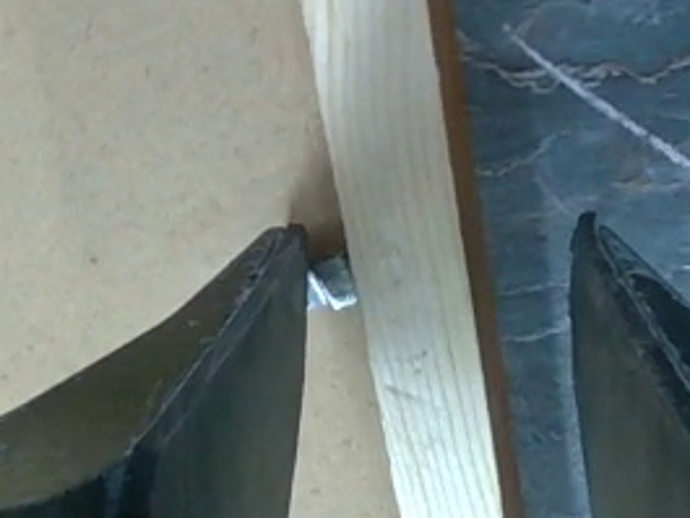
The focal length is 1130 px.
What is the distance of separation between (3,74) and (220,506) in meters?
0.089

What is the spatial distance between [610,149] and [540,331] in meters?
0.031

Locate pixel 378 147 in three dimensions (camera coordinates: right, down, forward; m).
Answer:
(0.005, -0.014, 0.143)

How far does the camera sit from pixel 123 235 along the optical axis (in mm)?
167

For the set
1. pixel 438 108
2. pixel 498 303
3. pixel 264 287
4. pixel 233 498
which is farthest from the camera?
pixel 498 303

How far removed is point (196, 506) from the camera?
8.2 cm

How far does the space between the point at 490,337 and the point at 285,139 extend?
0.133 ft

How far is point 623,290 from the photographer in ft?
0.374

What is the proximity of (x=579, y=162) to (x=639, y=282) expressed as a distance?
3.9cm

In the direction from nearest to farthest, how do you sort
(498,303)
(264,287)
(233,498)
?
(233,498) < (264,287) < (498,303)

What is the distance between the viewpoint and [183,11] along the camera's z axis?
15.0 cm

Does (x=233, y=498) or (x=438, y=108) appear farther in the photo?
(x=438, y=108)

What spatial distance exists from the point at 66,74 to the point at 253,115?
26 mm

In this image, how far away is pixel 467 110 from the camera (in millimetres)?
152

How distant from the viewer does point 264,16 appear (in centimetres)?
14.9

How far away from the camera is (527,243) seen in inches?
6.32

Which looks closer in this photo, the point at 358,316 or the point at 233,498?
the point at 233,498

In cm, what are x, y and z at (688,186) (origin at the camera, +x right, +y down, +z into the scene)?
(4.8, -1.0, 15.2)

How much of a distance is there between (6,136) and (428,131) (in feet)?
0.201

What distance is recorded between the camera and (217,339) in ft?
0.340

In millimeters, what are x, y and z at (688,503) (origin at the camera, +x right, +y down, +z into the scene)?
(22, 15, 72)

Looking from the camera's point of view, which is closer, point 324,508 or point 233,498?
point 233,498

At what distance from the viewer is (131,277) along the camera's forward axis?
0.169 meters
